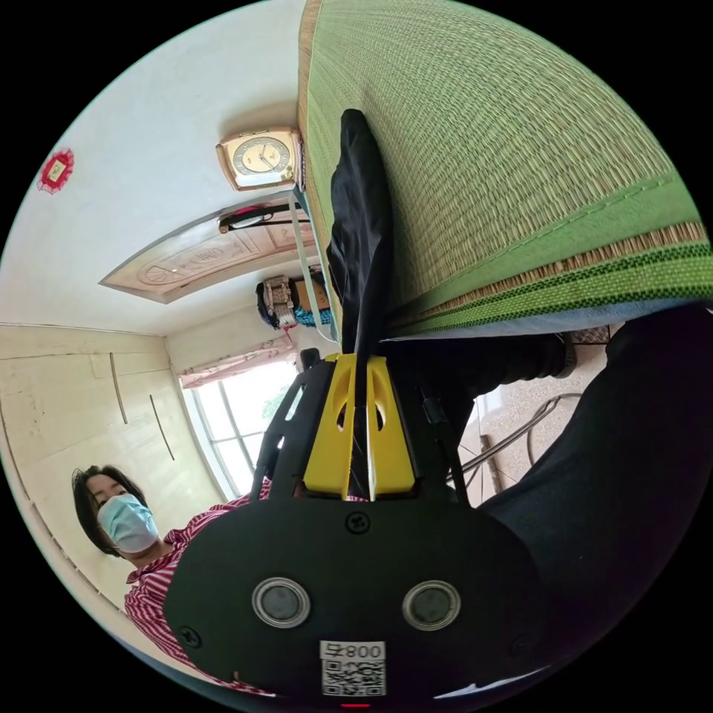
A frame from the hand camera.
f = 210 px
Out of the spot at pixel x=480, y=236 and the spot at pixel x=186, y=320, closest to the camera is the spot at pixel x=480, y=236.
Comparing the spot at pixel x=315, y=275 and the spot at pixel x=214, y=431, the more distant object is the spot at pixel x=214, y=431.
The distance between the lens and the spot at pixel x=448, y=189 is 0.10 meters.
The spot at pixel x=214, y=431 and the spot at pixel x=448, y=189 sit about 4.49 meters from each other.
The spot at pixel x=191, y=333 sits 2.77 meters from the camera.
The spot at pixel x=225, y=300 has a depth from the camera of 2.44 meters.
